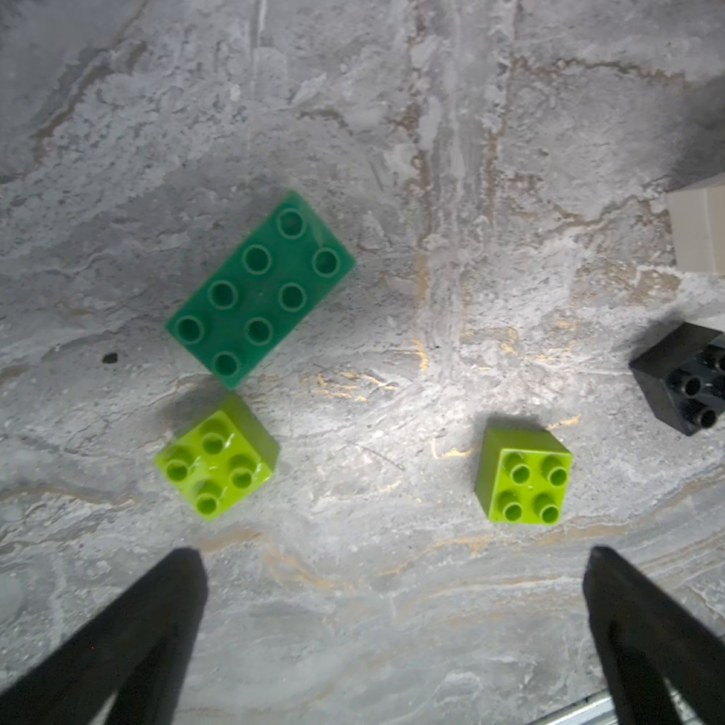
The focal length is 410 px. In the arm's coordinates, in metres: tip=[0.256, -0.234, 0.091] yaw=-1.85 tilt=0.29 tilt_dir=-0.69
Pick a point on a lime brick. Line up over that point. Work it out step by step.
Lime brick: pixel (220, 461)
Where the gripper would land: (373, 429)
Error right in the picture ~ -0.058 m
Error up in the picture ~ -0.001 m
Picture right, in the arm's axes = (cos(yaw), sin(yaw)) = (cos(-1.85), sin(-1.85)) = (-0.276, -0.961)
Picture up, in the arm's axes = (-sin(yaw), cos(yaw)) = (0.961, -0.276)
Move = error right * picture right + error up * picture up = -0.058 * (-0.276, -0.961) + (-0.001) * (0.961, -0.276) = (0.015, 0.056) m
New position = tip + move = (0.256, -0.234) + (0.015, 0.056) = (0.271, -0.178) m
Length of the move = sqrt(0.015**2 + 0.056**2) = 0.058 m
Lined up to begin with (within 0.02 m)? 0.058 >= 0.02, so no
